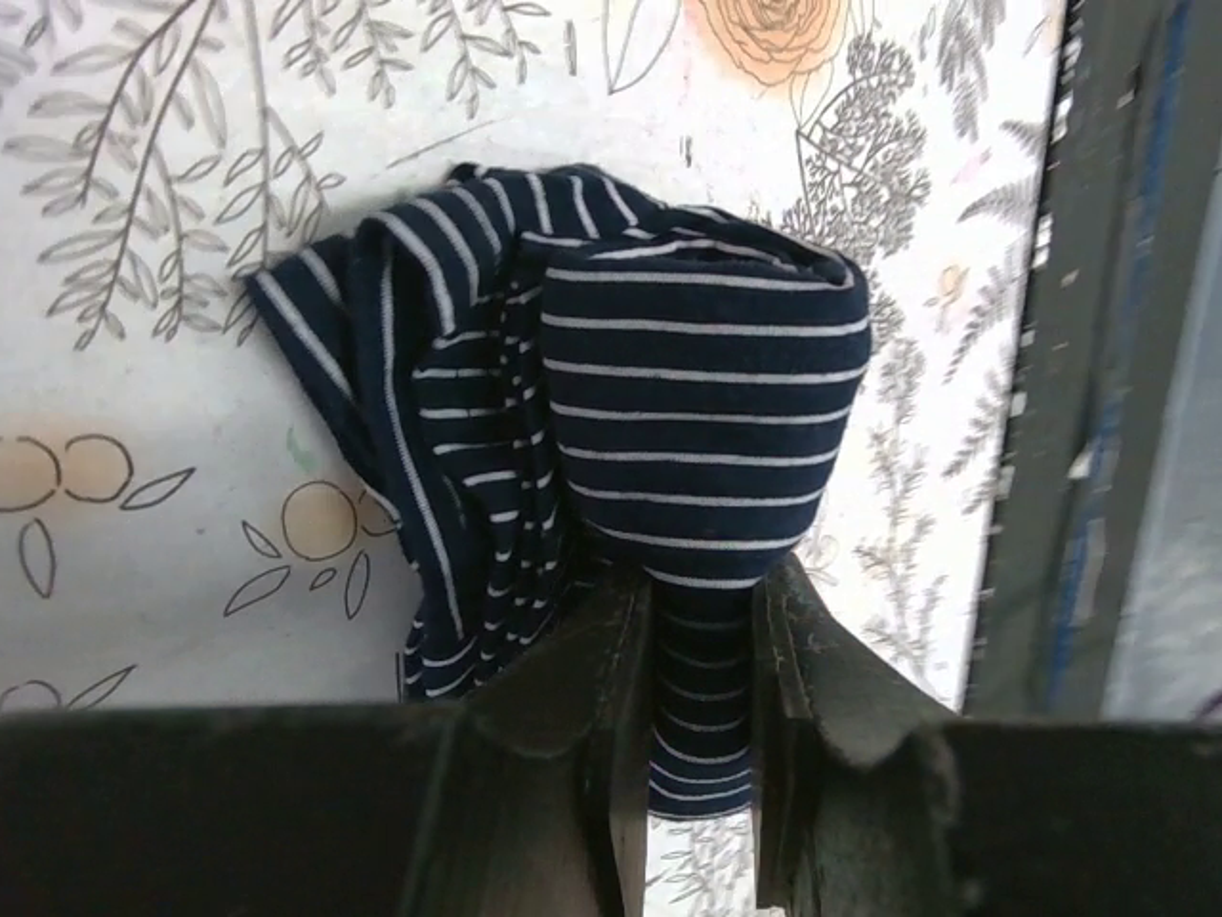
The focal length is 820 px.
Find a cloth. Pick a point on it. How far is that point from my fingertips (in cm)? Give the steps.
Where the fingertips would meet: pixel (713, 571), depth ≈ 14.9 cm
Cloth: pixel (577, 352), depth ≈ 11.1 cm
Forward = object depth - fingertip depth = 11.1 - 14.9 = -3.8 cm
Right of the fingertips ≈ -1.8 cm
Down from the fingertips ≈ -3.4 cm
Total distance = √(forward² + right² + down²) = √((-3.8)² + (-1.8)² + (-3.4)²) = 5.4 cm
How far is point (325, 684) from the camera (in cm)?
13.3
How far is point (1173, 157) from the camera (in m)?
0.279
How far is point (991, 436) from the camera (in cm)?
25.0
